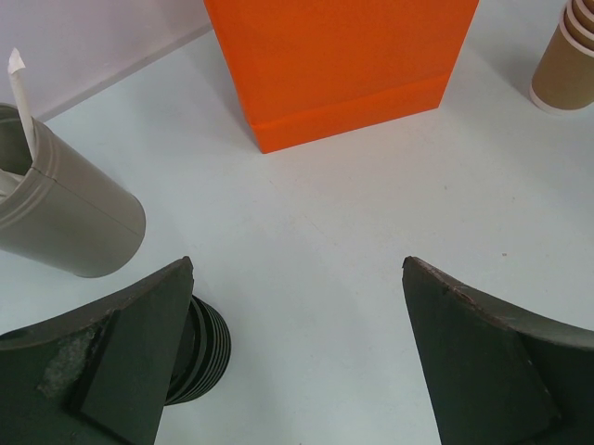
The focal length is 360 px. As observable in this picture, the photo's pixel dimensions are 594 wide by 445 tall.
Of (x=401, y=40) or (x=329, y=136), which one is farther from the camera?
(x=329, y=136)

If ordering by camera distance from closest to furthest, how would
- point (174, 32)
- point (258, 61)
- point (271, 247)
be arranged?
point (258, 61) < point (271, 247) < point (174, 32)

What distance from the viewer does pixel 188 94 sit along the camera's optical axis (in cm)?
45.6

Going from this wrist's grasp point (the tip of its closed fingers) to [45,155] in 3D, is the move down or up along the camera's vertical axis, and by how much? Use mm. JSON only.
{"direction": "up", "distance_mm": 69}

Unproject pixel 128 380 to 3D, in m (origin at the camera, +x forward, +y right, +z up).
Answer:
(0.095, -0.045, -0.041)

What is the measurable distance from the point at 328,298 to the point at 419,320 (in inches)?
8.76

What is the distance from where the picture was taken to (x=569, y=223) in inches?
13.78

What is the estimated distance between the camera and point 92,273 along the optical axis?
366mm

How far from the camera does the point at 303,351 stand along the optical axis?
33.3cm

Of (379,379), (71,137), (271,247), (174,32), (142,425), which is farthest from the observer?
(174,32)

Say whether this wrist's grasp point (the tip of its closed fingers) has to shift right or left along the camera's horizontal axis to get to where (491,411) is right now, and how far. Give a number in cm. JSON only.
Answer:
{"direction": "right", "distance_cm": 4.5}

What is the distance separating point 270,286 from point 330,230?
0.08m

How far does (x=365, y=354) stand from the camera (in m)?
0.33

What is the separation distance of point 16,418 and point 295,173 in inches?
13.91

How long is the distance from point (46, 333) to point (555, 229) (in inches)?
16.07

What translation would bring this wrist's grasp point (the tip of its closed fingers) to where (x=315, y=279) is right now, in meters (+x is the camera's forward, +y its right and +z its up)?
(0.206, 0.016, -0.035)

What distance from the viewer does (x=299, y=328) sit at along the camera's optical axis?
341mm

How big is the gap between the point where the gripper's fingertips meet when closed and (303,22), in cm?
20.0

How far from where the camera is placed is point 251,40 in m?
0.27

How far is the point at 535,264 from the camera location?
340 millimetres

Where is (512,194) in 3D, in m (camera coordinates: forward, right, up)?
(0.366, 0.216, 0.032)

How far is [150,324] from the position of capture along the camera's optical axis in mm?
109

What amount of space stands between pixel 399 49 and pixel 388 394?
0.30 m

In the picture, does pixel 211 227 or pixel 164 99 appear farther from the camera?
pixel 164 99

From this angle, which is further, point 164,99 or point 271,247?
point 164,99

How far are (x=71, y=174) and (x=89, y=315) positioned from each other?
0.25m

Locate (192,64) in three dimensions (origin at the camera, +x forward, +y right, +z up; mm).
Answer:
(473, -141, 211)
